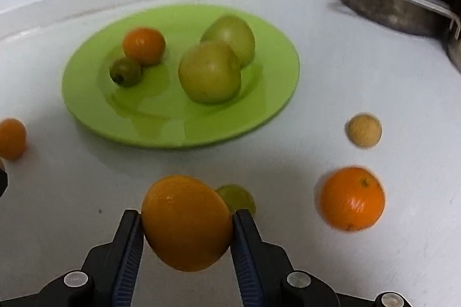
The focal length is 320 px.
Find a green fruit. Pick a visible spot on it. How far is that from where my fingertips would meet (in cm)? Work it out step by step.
Where the fingertips would meet: at (189, 220), depth ≈ 12.9 cm
Green fruit: at (209, 67), depth ≈ 23.9 cm
Forward = object depth − fingertip depth = 23.9 − 12.9 = 11.0 cm
Right of the fingertips ≈ 1.6 cm
Down from the fingertips ≈ -8.4 cm
Straight-line distance = √(forward² + right² + down²) = √(11.0² + 1.6² + (-8.4)²) = 13.9 cm
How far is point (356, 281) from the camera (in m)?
0.160
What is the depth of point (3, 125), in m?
0.240
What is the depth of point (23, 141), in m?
0.247
